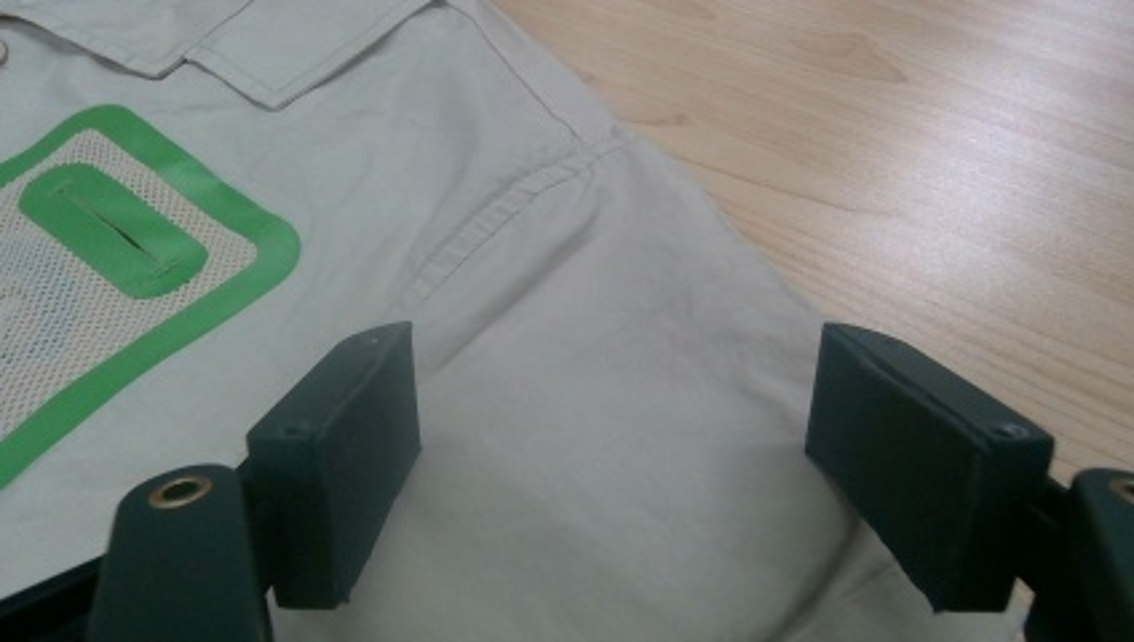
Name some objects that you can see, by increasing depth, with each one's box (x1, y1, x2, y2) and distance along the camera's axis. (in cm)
- beige cloth shirt: [0, 0, 1008, 642]; 12.3 cm
- green mesh pouch: [0, 107, 300, 487]; 13.6 cm

